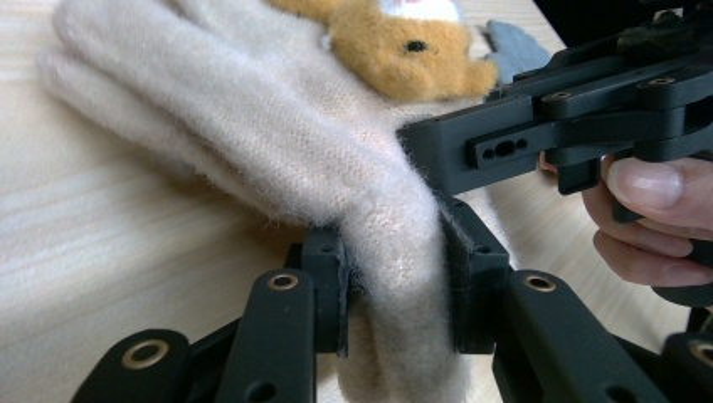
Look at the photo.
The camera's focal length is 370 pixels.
(1) What's the depth to the spot at pixel (x=498, y=57)?
Solution: 280 millimeters.
(2) What is the depth value of the spot at pixel (x=480, y=319)?
Solution: 77 millimeters.
(3) Camera distance of the spot at pixel (x=110, y=93)?
Solution: 88 millimeters.
(4) Depth of the spot at pixel (x=4, y=289) from the viewer?
Solution: 89 millimeters.
(5) Estimate how far the spot at pixel (x=480, y=319) lies from the spot at pixel (x=390, y=319) in the physical scene.
Solution: 19 millimeters.
(6) Camera-to-spot at pixel (x=273, y=47) range?
Solution: 92 millimeters.
